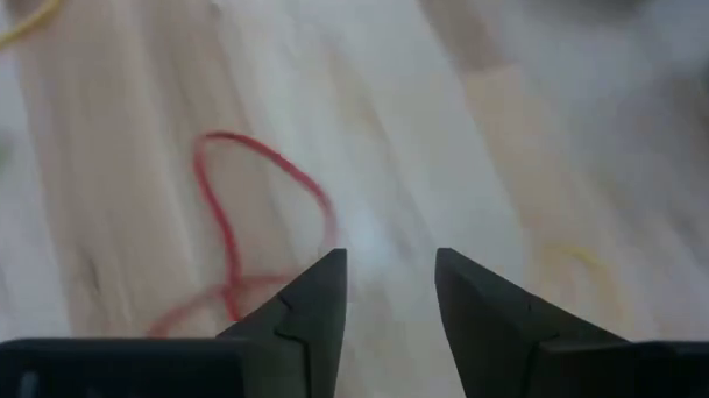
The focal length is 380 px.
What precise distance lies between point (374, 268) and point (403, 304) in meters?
0.018

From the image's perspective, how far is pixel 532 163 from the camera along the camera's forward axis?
172mm

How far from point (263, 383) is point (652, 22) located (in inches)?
10.69

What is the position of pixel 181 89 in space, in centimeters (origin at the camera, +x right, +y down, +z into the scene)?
(-7.1, -4.5, 15.5)

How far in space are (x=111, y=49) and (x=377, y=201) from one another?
0.415ft

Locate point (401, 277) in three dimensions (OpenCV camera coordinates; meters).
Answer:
(0.018, 0.031, 0.148)

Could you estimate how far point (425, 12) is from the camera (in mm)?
185

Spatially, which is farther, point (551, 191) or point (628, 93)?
point (628, 93)

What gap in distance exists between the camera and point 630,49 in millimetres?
200

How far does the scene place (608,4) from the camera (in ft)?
0.679

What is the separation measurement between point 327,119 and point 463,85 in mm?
68

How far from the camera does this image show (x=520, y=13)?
19.5 centimetres

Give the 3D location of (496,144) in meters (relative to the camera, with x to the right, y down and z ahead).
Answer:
(0.065, -0.025, 0.171)

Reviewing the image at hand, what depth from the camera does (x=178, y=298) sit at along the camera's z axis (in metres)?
0.134

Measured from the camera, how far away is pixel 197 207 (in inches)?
5.63

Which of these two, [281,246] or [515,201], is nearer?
[281,246]

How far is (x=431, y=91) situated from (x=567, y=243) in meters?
0.091

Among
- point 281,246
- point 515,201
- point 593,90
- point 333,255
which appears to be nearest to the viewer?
point 333,255

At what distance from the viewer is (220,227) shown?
14.2cm

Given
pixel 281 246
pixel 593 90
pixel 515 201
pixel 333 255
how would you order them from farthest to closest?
pixel 593 90 > pixel 515 201 > pixel 281 246 > pixel 333 255

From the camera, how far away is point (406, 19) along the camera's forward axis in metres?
0.182

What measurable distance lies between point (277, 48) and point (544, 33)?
0.137 m
